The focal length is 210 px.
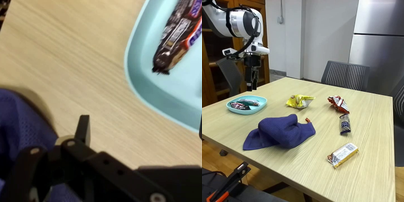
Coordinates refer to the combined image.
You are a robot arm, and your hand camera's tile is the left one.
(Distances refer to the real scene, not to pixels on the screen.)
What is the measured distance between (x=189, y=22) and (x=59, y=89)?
19.1cm

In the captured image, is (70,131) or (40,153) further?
(70,131)

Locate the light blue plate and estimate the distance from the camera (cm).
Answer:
(134,75), 26.4 cm

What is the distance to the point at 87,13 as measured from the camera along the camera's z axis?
0.871ft

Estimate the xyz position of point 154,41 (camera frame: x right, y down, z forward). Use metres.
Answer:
(0.066, -0.074, 0.251)

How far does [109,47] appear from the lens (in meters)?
0.269

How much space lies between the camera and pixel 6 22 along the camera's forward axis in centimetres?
30.2

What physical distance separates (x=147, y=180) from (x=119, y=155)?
0.783 ft

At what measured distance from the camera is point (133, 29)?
23.9 cm

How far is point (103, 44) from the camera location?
0.887ft

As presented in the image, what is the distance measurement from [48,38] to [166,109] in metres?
0.188

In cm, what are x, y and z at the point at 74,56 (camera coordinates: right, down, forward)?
(-3.7, -6.1, 28.6)

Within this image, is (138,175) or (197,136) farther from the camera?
(197,136)

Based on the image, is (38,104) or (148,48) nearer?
(148,48)

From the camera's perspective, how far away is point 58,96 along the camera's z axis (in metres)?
0.311

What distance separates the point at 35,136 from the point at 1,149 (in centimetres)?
5.5

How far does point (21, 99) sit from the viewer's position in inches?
12.32

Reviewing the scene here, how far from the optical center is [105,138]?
1.011 ft
